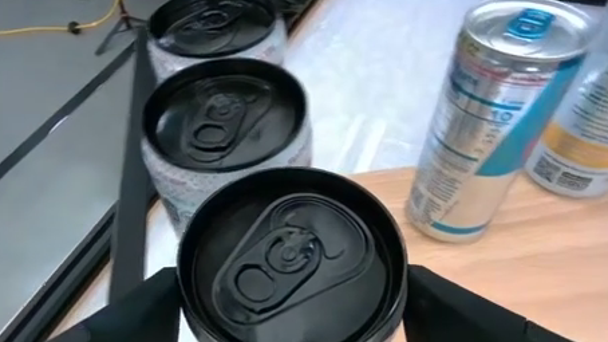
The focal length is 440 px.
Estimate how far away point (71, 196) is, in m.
1.64
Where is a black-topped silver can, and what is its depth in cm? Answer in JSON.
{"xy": [293, 259], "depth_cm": 10.1}
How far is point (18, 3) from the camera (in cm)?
270.6
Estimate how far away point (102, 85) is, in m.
2.06
